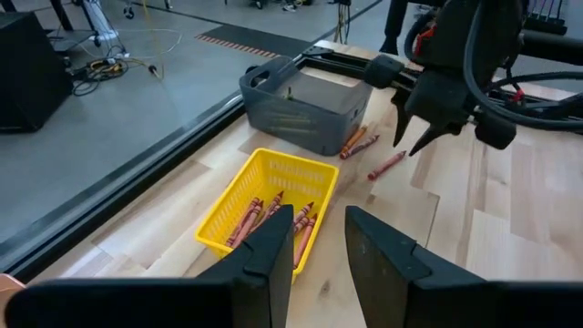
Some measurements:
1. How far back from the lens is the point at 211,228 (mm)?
Approximately 312 millimetres
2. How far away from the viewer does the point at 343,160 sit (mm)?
Approximately 461 millimetres
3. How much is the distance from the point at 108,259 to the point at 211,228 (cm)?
Approximately 13.0 centimetres
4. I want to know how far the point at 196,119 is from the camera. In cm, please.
Approximately 201.3 centimetres
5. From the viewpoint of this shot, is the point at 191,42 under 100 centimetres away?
No
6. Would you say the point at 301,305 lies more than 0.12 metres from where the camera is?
Yes
